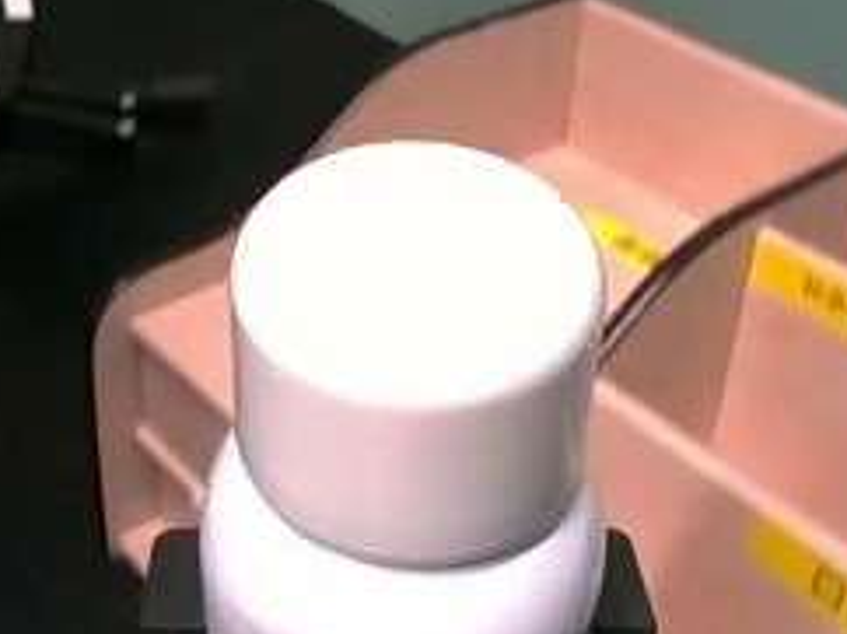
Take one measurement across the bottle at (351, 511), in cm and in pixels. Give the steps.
Physical size ≈ 3.9 cm
Opposite edges: (204, 511), (600, 511)
Size in the image = 600 − 204 = 396 px
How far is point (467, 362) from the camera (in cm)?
11.4
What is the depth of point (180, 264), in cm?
37.8
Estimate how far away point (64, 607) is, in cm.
39.2
